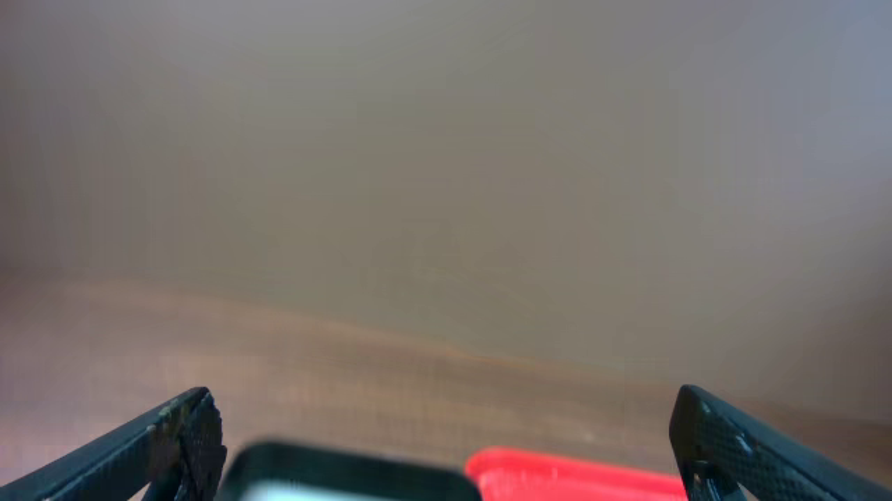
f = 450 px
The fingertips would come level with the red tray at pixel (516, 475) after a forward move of 21.9 centimetres.
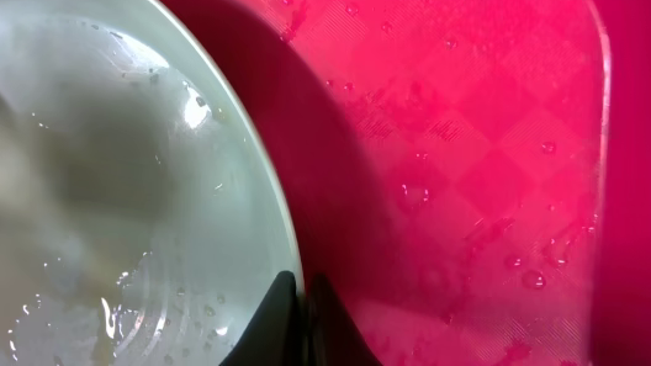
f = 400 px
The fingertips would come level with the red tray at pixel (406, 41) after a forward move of 2.2 centimetres.
